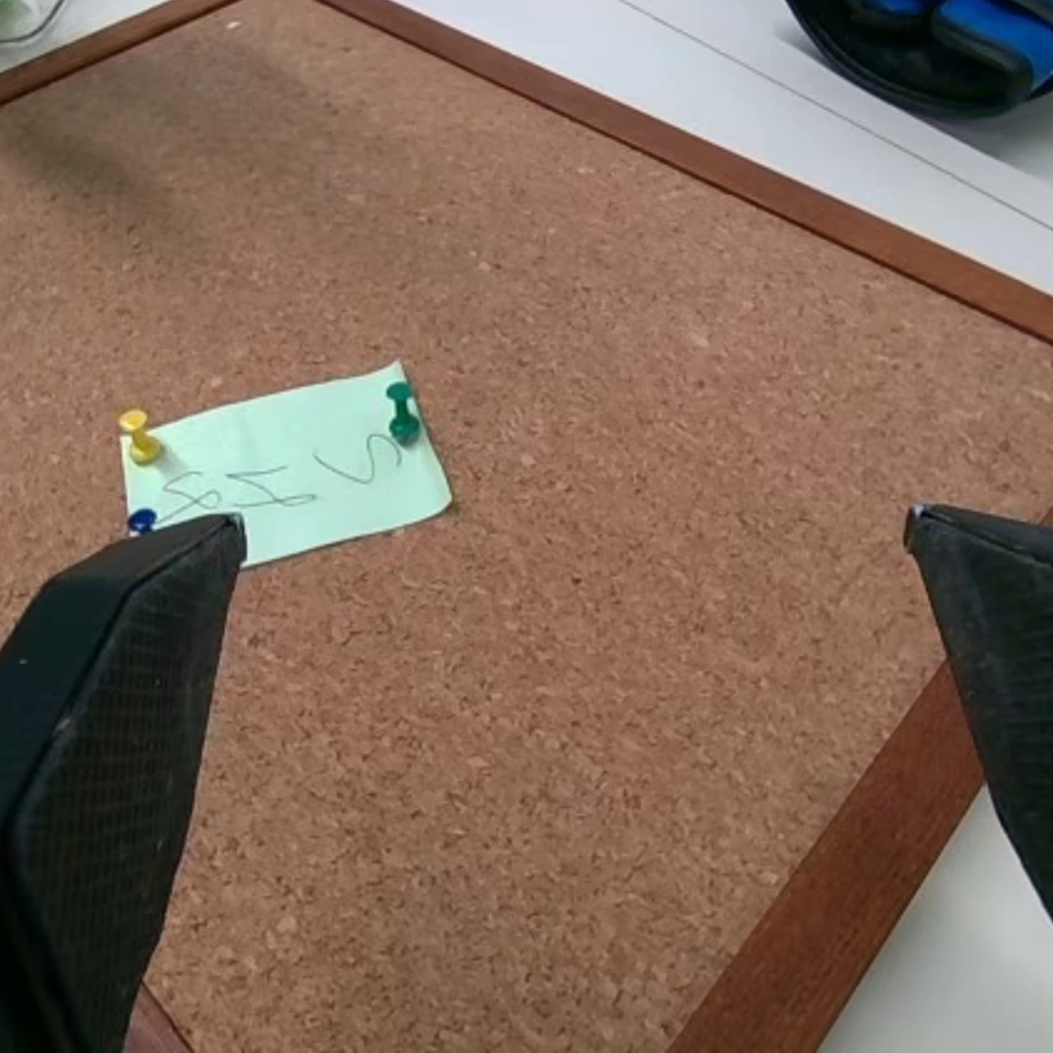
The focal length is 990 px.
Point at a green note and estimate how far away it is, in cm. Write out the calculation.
Position in the image: (305, 460)
Endpoints: (151, 508), (428, 436)
Size in pixels = sqrt((428 - 151)**2 + (508 - 436)**2) = 286 px
True size ~ 6.9 cm
Depth = focal length * true size / size in pixels = 990 * 6.9 / 286 = 23.9 cm
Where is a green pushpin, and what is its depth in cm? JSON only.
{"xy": [405, 427], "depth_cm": 24.3}
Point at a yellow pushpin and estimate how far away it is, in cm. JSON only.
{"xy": [133, 422], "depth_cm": 23.7}
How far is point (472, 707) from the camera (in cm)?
20.1
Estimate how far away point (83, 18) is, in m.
0.433
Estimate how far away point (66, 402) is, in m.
0.259
